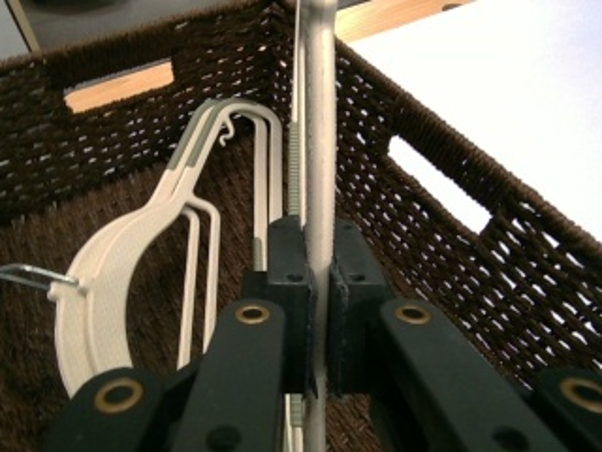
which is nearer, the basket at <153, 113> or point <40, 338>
point <40, 338>

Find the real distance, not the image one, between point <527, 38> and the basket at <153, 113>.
484 millimeters

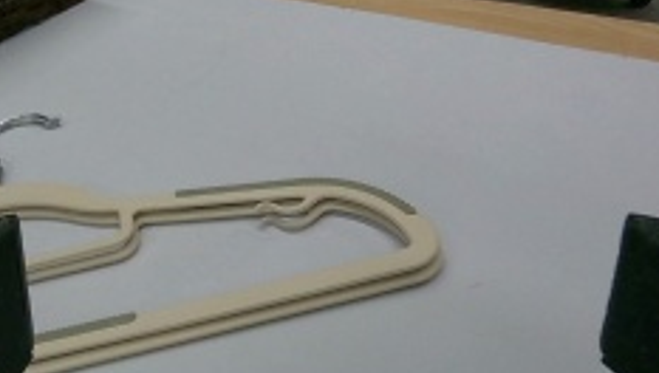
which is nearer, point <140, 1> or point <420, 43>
point <420, 43>

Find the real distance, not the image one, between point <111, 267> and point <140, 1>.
327 millimeters

